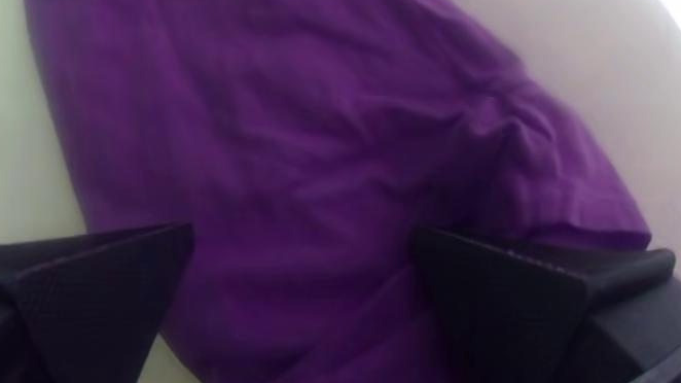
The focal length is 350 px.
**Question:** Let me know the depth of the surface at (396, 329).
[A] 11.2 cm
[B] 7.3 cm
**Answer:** A

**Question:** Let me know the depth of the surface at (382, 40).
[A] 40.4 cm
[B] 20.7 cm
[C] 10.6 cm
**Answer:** C

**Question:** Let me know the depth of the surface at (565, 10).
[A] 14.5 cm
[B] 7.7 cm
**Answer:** A

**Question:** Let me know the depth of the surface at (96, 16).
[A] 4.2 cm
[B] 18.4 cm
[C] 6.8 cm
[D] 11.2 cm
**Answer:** D

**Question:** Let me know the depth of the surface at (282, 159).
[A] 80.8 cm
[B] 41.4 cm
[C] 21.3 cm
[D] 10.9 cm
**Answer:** D

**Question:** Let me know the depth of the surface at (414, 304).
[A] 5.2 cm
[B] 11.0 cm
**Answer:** B

